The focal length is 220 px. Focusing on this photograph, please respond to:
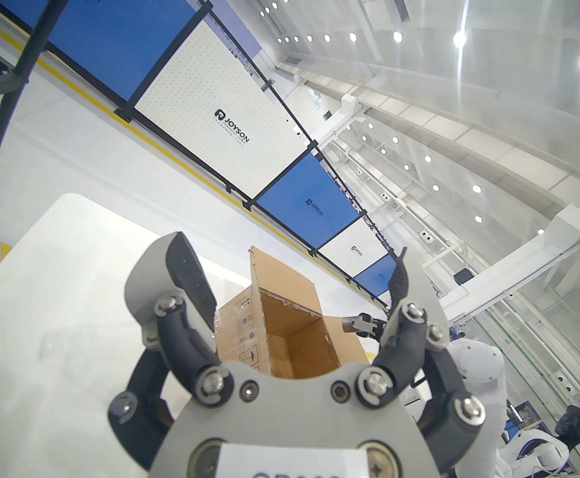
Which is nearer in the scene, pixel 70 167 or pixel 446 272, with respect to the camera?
pixel 70 167

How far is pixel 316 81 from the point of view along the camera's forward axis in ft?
24.161

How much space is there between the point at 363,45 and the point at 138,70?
6.454 metres

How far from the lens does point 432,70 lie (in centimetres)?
482.4

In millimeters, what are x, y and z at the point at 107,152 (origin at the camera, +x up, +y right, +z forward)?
(625, -1354, 1481)

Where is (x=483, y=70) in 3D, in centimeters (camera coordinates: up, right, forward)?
(344.7, 383.9, 399.0)

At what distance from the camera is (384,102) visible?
20.894 ft

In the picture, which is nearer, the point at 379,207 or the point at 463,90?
the point at 463,90

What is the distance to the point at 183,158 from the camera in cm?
230.1

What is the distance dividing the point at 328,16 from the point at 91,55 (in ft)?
23.159

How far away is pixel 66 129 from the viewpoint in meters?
1.298

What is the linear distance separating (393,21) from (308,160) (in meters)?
5.001

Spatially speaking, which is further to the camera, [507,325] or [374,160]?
[374,160]

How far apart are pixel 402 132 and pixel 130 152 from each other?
7.277 meters

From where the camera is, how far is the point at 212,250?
5.823 feet

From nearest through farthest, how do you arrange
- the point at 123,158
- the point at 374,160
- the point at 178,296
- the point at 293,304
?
1. the point at 178,296
2. the point at 293,304
3. the point at 123,158
4. the point at 374,160

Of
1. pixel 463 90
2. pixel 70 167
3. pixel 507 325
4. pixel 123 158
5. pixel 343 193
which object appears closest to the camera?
pixel 70 167

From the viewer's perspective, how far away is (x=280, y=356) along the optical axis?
646mm

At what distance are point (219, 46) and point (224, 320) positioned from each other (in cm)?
225.5

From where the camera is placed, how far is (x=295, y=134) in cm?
241.5

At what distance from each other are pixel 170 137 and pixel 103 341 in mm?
2288

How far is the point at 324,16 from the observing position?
5.956 metres

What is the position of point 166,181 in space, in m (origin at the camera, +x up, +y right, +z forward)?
(0.498, -1.109, 1.833)
